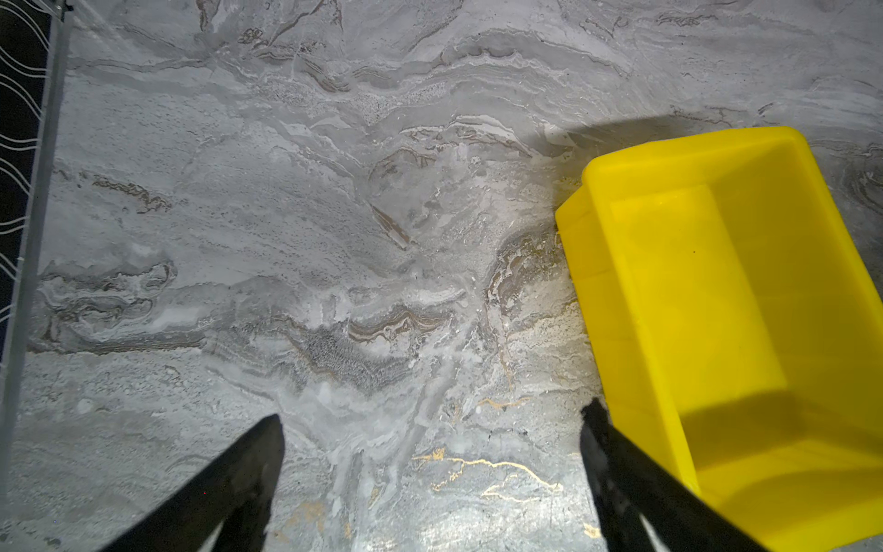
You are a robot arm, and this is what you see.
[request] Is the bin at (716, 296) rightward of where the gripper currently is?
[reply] Yep.
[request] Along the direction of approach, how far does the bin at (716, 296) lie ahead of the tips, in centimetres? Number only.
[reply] 17.4
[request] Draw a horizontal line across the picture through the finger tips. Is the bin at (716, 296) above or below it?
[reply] Above.
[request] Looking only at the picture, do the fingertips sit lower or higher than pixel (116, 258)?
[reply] Lower.
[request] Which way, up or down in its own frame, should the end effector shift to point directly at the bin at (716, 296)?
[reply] down
